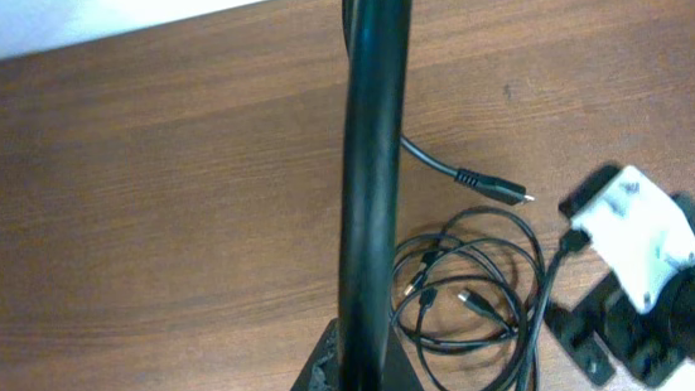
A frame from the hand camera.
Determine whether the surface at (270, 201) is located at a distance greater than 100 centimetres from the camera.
no
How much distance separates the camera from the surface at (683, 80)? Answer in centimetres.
In camera coordinates, the surface at (683, 80) has a depth of 46.3 centimetres.
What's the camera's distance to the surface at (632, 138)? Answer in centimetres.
From the viewpoint of this photo, the surface at (632, 138) is 46.0 centimetres away.
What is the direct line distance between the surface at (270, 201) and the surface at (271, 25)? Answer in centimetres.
The distance of the surface at (270, 201) from the surface at (271, 25) is about 24.3 centimetres.
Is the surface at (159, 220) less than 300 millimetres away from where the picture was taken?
no
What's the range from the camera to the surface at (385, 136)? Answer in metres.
Seen from the camera, the surface at (385, 136) lies at a depth of 0.055 metres.
